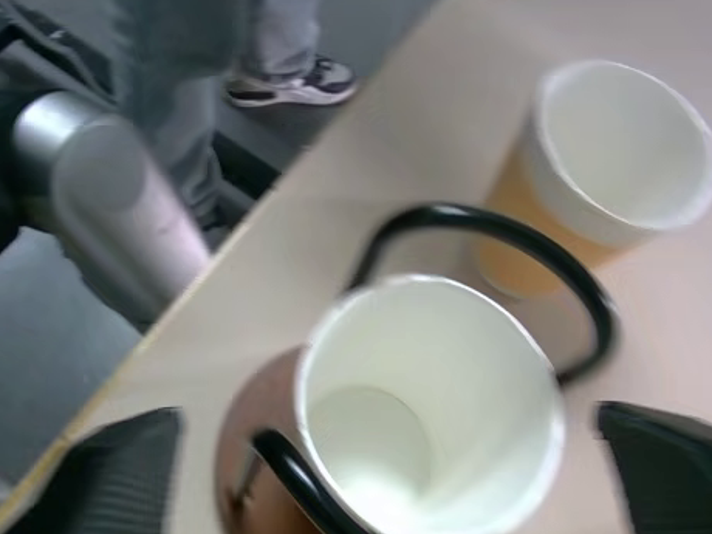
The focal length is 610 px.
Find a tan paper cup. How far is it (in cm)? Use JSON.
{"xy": [612, 166], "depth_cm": 25.4}
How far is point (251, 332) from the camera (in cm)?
25.8
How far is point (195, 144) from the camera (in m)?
0.971
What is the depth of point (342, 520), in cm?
12.3
